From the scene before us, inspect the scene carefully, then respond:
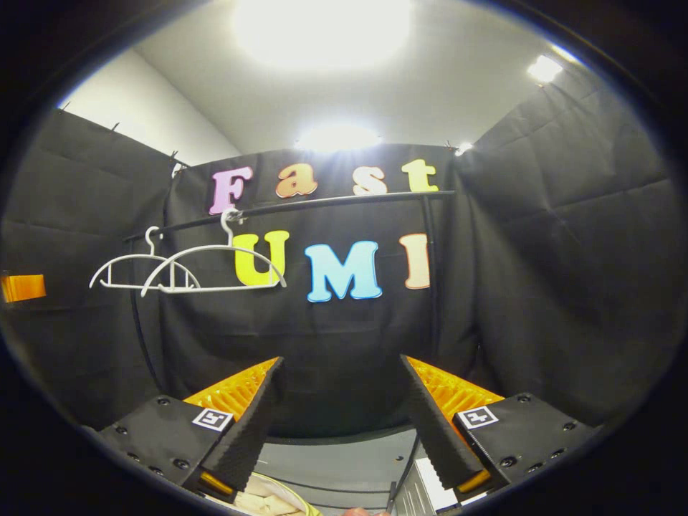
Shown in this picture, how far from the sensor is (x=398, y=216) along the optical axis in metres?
1.117

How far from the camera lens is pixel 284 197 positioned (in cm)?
116.5

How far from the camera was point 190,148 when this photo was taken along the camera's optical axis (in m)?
1.755

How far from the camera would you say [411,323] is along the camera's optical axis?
103.8 cm

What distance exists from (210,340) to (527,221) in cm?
158.5

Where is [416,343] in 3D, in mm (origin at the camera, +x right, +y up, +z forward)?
(363, -485, 1032)

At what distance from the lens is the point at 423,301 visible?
1049 millimetres

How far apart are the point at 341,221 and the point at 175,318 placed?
1091 millimetres

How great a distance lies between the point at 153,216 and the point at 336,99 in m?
2.076

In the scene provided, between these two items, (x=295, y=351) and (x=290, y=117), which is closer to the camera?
(x=295, y=351)

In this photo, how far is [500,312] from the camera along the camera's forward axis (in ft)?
2.616

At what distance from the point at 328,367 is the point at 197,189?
140.9cm

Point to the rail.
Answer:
[311, 205]

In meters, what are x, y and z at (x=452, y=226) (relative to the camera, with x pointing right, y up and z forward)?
(0.566, 0.187, 1.087)

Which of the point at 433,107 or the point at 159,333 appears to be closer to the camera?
the point at 159,333

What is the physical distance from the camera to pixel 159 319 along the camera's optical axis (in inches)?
37.04

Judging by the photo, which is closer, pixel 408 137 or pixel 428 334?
pixel 428 334

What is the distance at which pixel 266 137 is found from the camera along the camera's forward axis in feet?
7.808
